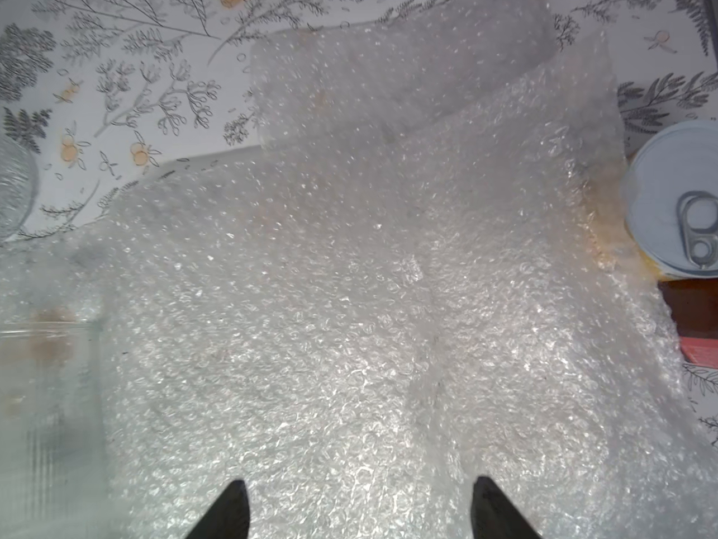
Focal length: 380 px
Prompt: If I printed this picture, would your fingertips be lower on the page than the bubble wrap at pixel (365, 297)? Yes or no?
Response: yes

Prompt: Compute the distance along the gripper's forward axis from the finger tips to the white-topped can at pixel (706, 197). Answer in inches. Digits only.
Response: 4.9

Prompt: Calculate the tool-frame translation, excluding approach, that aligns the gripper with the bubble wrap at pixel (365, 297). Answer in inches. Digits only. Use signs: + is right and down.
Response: [0.2, 1.0]

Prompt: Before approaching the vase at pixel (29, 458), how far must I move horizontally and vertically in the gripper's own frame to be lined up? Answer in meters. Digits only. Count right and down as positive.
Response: [-0.235, 0.135]

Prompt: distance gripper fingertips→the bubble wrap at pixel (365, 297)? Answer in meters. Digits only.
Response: 0.150

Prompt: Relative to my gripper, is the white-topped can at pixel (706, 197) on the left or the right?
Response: right

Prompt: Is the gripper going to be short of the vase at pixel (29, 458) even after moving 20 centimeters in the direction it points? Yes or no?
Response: no

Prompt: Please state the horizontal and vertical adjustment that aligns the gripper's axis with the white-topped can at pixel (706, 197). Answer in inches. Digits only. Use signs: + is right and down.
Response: [6.8, -1.6]

